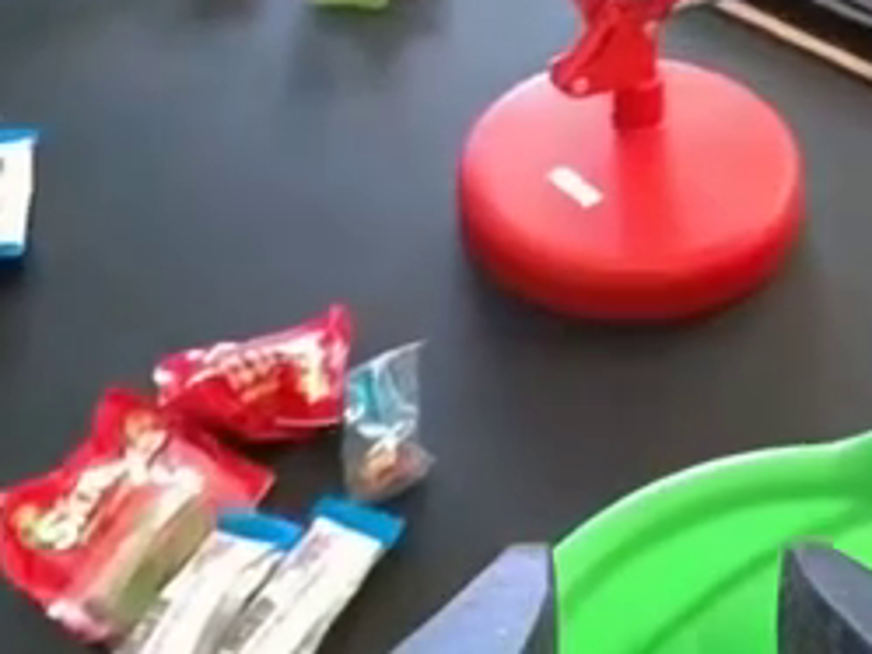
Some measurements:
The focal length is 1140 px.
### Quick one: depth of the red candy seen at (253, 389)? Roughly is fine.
42 centimetres or so.

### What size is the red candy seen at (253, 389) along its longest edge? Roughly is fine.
It measures roughly 6 centimetres.

